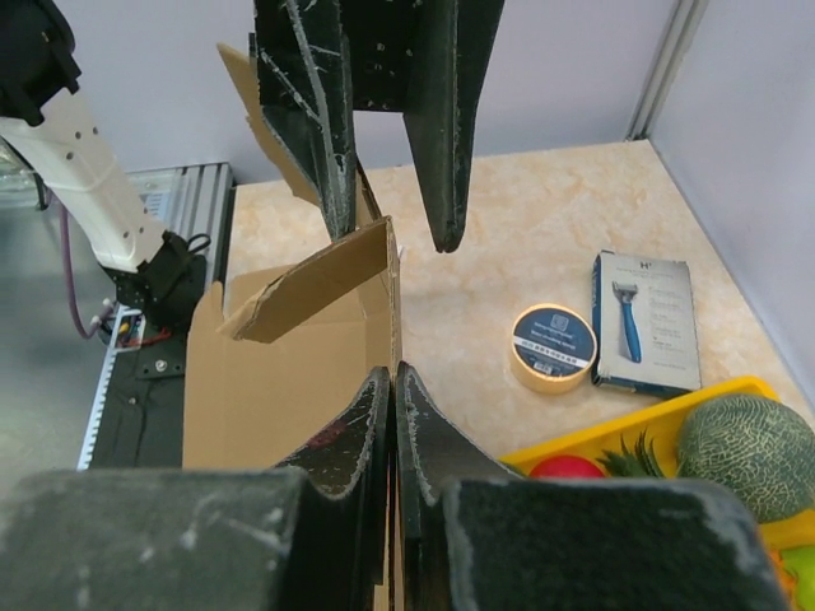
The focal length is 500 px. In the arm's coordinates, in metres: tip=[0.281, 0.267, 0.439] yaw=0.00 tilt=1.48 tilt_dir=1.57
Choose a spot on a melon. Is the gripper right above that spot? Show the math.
Melon: pixel (748, 452)
Spot straight below the gripper: (404, 570)
Error right in the image ≈ 0.304 m
Error up in the image ≈ 0.075 m
Image right, in the arm's axes = (cos(yaw), sin(yaw)) = (cos(0.00), sin(0.00)) = (1.000, 0.000)
Image up, in the arm's axes = (-sin(yaw), cos(yaw)) = (0.000, 1.000)
Move = error right * image right + error up * image up = 0.304 * (1.000, 0.000) + 0.075 * (0.000, 1.000) = (0.304, 0.075) m
Target = tip + move = (0.281, 0.267) + (0.304, 0.075) = (0.585, 0.342) m
Length of the move = sqrt(0.304^2 + 0.075^2) = 0.313 m
Lined up (within 0.02 m)? 0.313 >= 0.02, so no
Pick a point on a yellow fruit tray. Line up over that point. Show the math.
Yellow fruit tray: pixel (599, 439)
Spot straight below the gripper: (404, 570)
Error right in the image ≈ 0.199 m
Error up in the image ≈ 0.111 m
Image right, in the arm's axes = (cos(yaw), sin(yaw)) = (cos(0.00), sin(0.00)) = (1.000, 0.000)
Image up, in the arm's axes = (-sin(yaw), cos(yaw)) = (0.000, 1.000)
Move = error right * image right + error up * image up = 0.199 * (1.000, 0.000) + 0.111 * (0.000, 1.000) = (0.199, 0.111) m
Target = tip + move = (0.281, 0.267) + (0.199, 0.111) = (0.480, 0.378) m
Length of the move = sqrt(0.199^2 + 0.111^2) = 0.228 m
Lined up already (within 0.02 m)? 0.228 >= 0.02, so no
